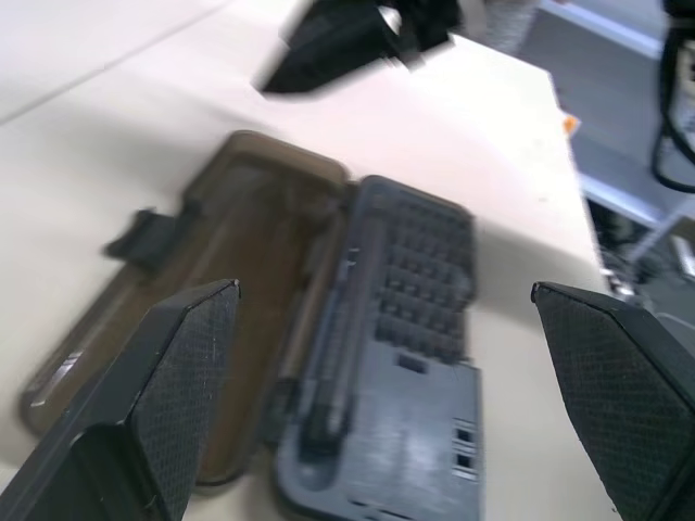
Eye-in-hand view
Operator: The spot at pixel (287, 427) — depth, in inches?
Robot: About 6.2 inches.
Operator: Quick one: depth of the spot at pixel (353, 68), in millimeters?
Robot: About 202 millimeters.
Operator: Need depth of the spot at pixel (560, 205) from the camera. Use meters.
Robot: About 0.354 meters.
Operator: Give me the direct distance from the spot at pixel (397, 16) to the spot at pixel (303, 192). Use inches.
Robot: About 4.0 inches.
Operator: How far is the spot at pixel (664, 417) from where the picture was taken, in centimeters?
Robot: About 6.0 centimeters.
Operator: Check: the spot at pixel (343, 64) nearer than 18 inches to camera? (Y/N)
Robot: Y.
